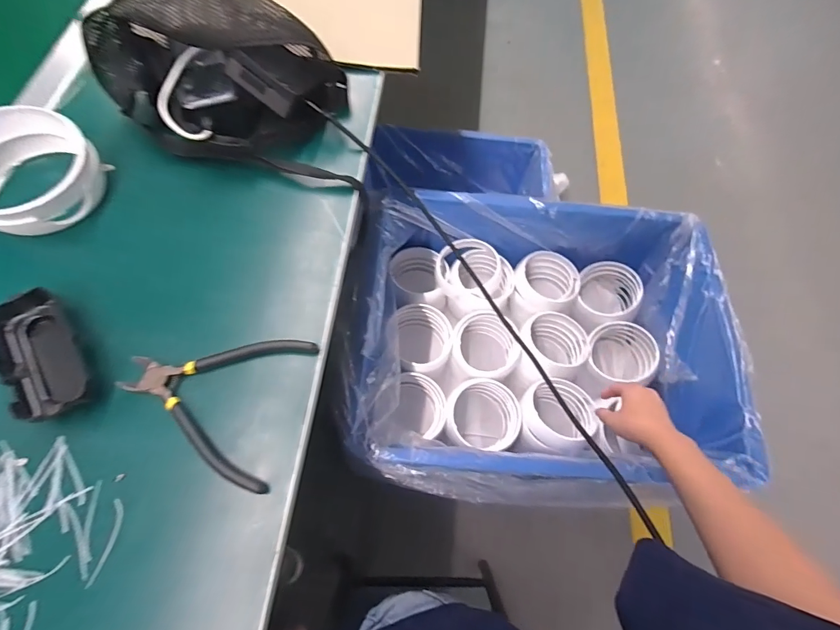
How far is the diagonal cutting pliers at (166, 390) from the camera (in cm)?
32.0
